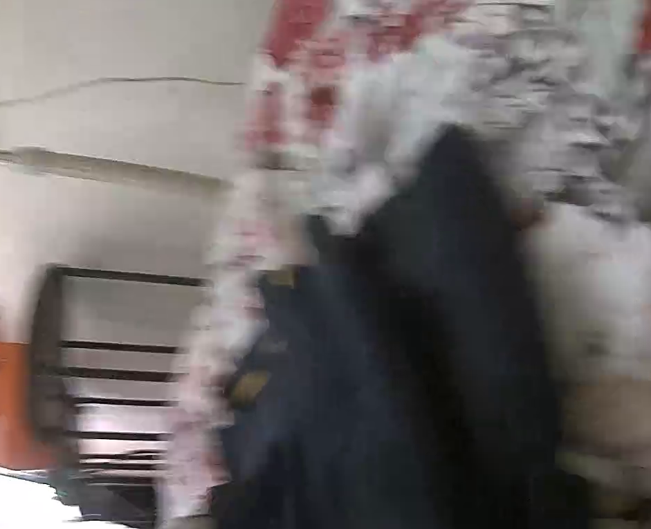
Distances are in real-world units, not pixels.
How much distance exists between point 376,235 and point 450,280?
43 mm

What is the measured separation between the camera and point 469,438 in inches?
3.67

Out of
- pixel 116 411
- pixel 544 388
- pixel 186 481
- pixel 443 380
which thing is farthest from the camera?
pixel 116 411

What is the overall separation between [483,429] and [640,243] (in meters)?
0.056

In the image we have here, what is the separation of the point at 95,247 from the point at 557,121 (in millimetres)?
931

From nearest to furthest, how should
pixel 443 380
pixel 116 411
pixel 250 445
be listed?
pixel 443 380
pixel 250 445
pixel 116 411

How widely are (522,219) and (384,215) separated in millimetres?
53

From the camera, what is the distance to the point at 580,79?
8.2 centimetres

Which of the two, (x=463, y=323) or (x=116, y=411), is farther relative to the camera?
(x=116, y=411)

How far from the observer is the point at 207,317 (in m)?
0.425

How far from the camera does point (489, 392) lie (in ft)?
0.299

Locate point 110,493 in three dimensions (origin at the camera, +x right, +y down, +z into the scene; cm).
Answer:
(-77.7, 72.3, 116.8)

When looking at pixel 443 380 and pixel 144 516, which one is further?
pixel 144 516

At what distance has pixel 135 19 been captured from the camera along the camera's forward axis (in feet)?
1.670

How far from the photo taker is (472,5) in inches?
4.58

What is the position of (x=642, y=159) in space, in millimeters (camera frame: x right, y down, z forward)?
(60, -24, 65)

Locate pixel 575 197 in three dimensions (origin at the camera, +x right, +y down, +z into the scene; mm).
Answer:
(55, -17, 83)

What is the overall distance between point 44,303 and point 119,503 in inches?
34.31

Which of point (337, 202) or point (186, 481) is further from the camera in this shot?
point (186, 481)

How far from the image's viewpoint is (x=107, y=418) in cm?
116.3

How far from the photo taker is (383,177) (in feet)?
0.540

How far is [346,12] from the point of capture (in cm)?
17.5
